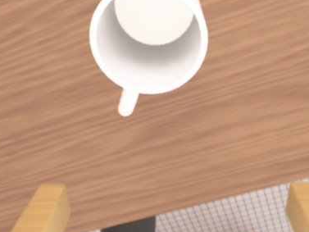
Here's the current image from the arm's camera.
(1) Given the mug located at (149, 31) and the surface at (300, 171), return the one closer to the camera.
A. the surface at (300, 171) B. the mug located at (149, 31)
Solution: B
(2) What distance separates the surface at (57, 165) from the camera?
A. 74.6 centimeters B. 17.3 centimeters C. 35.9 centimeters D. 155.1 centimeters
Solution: C
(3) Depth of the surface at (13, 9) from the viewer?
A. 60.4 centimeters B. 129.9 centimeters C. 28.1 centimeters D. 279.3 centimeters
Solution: C
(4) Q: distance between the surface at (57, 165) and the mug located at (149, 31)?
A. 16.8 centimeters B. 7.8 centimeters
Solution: A
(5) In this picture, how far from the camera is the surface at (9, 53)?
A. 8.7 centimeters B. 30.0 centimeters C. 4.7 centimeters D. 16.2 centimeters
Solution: B
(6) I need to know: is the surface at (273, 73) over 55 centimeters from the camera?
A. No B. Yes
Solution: A
